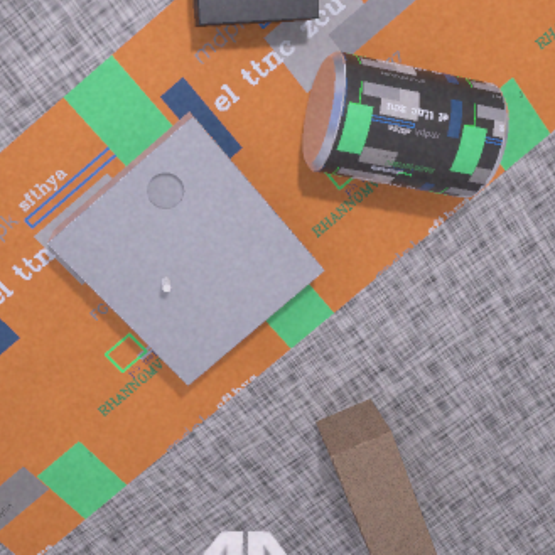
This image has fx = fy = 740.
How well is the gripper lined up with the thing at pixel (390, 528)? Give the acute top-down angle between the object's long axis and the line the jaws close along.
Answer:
Roughly 68 deg.
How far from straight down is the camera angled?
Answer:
Roughly 20 deg.
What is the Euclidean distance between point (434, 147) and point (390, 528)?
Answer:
Roughly 27.5 cm.
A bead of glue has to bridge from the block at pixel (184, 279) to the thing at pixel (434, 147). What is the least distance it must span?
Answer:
Roughly 3.5 cm.
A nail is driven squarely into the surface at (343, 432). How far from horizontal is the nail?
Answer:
Roughly 0 deg.
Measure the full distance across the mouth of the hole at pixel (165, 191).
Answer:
Roughly 2.3 cm.
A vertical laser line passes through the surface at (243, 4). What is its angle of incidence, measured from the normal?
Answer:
Roughly 0 deg.
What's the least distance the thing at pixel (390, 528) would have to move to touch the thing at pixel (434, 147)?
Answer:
Roughly 16.4 cm.
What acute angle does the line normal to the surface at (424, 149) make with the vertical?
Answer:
Roughly 14 deg.
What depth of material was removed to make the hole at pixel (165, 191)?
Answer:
Roughly 0.6 cm.
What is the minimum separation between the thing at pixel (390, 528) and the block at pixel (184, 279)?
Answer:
Roughly 10.2 cm.
